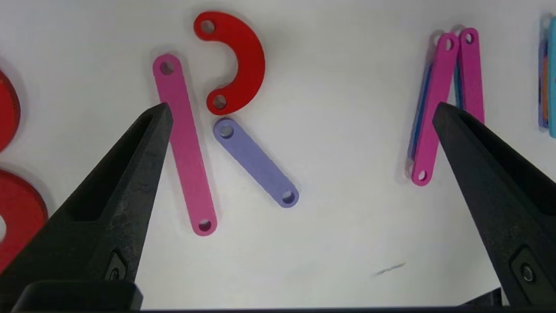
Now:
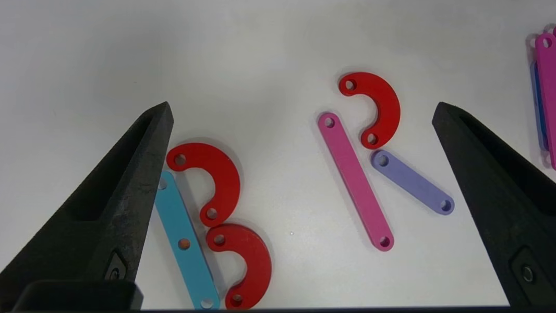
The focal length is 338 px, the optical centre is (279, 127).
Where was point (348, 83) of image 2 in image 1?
[206, 24]
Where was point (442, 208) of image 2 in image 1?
[283, 200]
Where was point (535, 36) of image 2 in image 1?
[440, 34]
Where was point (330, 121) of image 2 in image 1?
[170, 66]
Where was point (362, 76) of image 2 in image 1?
[226, 20]
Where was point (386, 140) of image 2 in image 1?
[238, 107]
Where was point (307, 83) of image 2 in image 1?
[150, 7]
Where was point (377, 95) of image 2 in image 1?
[240, 48]
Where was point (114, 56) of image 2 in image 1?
out of view
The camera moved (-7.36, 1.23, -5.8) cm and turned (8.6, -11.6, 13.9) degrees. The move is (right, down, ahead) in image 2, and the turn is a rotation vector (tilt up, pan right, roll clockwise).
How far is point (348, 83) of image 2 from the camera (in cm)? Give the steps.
Same point in image 1: (206, 24)
Lens distortion: small
Corrected for the turn = (206, 24) rotated by (-8.6, 11.6, -13.9) degrees = (261, 90)
Parallax in x = 261 - 348 = -87 px
Pixels from centre = 261 - 279 = -18 px
Depth = (focal length * move right - pixels from centre * move ahead) / parallax = (338 * (-7.36) - (-18) * (-5.8)) / (-87) = (-2487.68 - 104.4) / (-87) = -2592.08 / (-87) = 29.8 cm
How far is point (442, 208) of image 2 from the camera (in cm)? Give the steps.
Same point in image 1: (283, 200)
Lens distortion: small
Corrected for the turn = (283, 200) rotated by (-8.6, 11.6, -13.9) degrees = (379, 246)
Parallax in x = 379 - 442 = -63 px
Pixels from centre = 379 - 279 = 100 px
Depth = (focal length * move right - pixels from centre * move ahead) / parallax = (338 * (-7.36) - 100 * (-5.8)) / (-63) = (-2487.68 - (-580)) / (-63) = -1907.68 / (-63) = 30.3 cm
